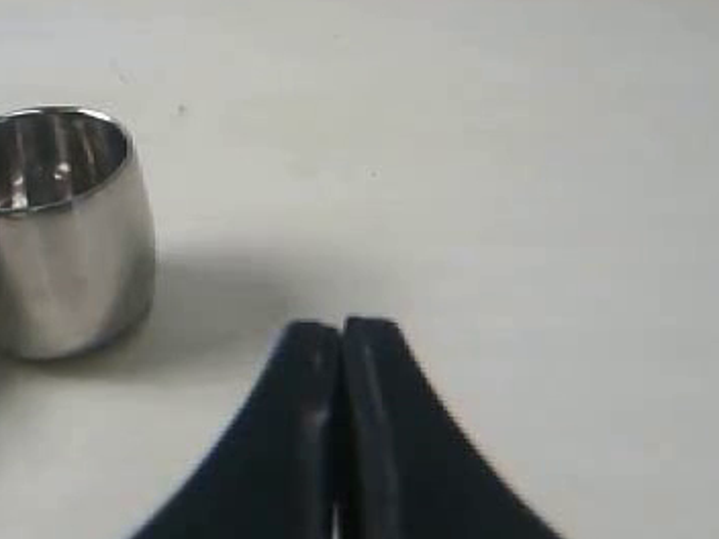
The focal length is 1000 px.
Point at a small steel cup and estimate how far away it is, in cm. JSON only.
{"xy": [48, 225], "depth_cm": 33.3}
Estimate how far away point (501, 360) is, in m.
0.380
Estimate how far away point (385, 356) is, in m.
0.105
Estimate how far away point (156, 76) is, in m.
0.563
